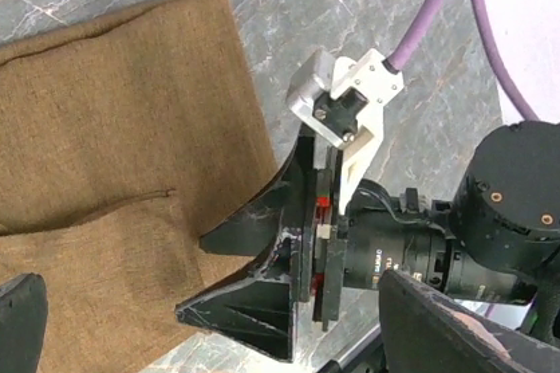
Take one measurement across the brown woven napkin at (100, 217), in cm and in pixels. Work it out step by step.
Physical span ≈ 23.6 cm
Opposite edges: (42, 34), (147, 364)
Span in the image = √((147 - 42)² + (364 - 34)²) = 346 px
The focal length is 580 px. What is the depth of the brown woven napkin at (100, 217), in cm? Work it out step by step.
Distance from the camera = focal length × physical span / span in the image = 580 × 23.6 / 346 = 39.6 cm
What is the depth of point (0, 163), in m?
0.345
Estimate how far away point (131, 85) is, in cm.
38.7
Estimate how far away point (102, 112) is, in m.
0.378
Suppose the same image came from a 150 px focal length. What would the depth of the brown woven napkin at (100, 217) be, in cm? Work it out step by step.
Distance from the camera = focal length × physical span / span in the image = 150 × 23.6 / 346 = 10.2 cm
